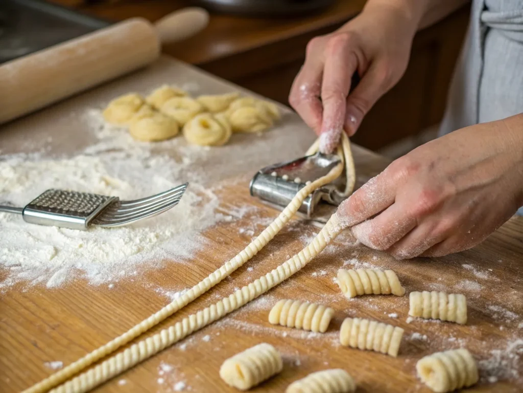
- physical length of the stainless steel pasta tool near column 295, row 179: 8.5 cm
- the ball of dough near column 252, row 114 length estimate: 5.5 cm
- closer: the ball of dough near column 252, row 114 or the stainless steel pasta tool near column 295, row 179: the stainless steel pasta tool
